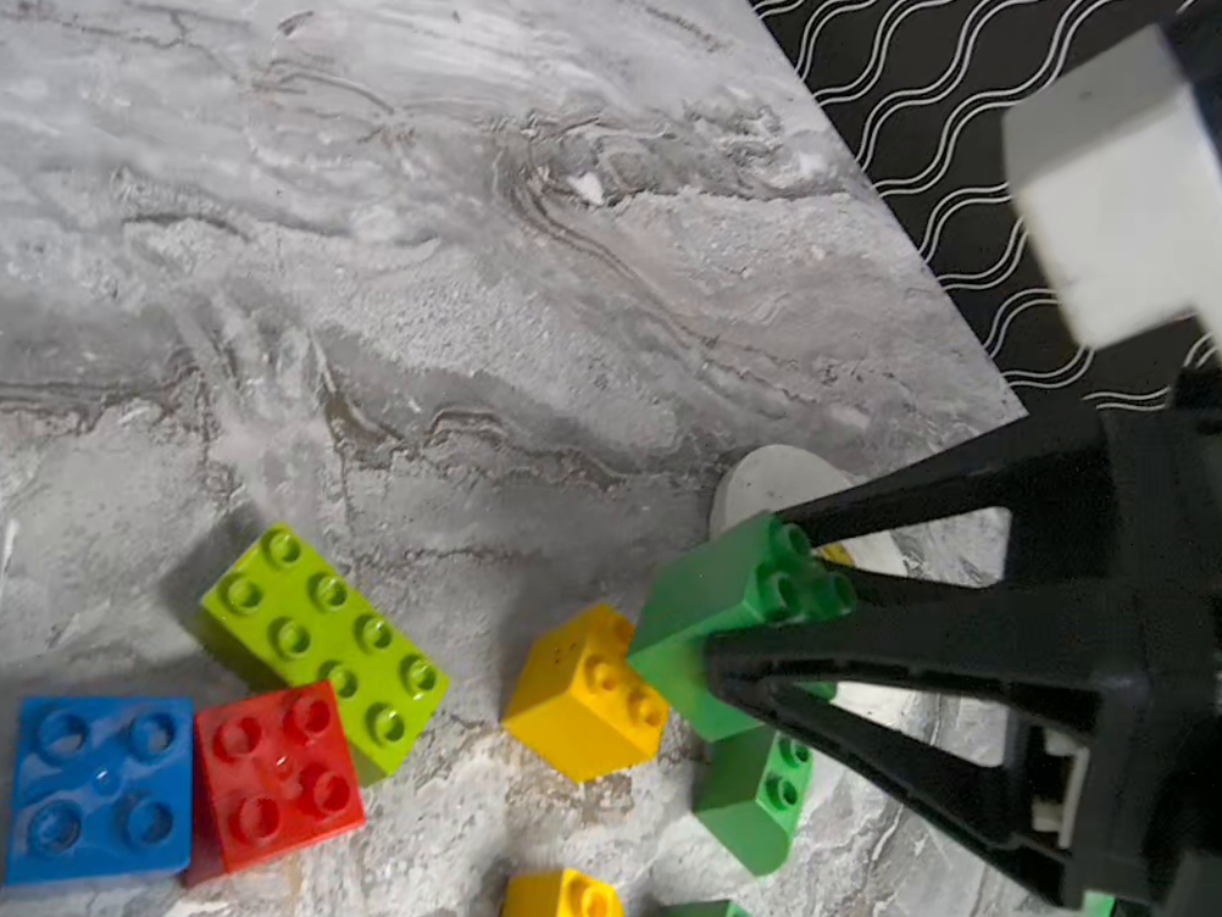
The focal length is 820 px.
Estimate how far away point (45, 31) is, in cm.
26.6
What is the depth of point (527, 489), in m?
0.298
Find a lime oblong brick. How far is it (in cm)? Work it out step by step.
Pixel: (304, 633)
Edges: (231, 565), (415, 740)
Apparent size = √((415 - 231)² + (740 - 565)²) = 254 px
Actual size ≈ 6.3 cm
Depth = focal length × actual size / apparent size = 820 × 6.3 / 254 = 20.3 cm
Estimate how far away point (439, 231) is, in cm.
32.7
